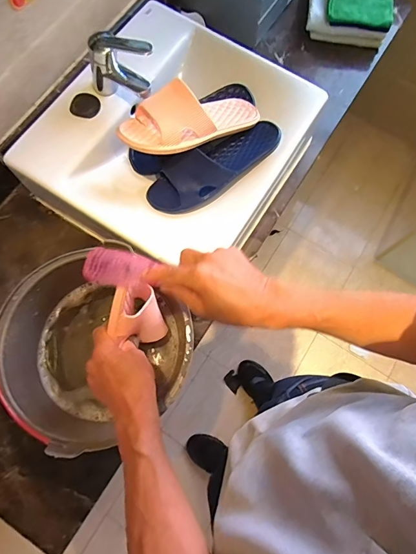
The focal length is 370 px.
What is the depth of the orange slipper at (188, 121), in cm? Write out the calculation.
Edge pixels: (126, 145), (247, 101)
Real size across the view ≈ 21.6 cm
Size in pixels = √((247 − 126)² + (145 − 101)²) = 129 px
Depth = focal length × real size / size in pixels = 370 × 21.6 / 129 = 62.0 cm
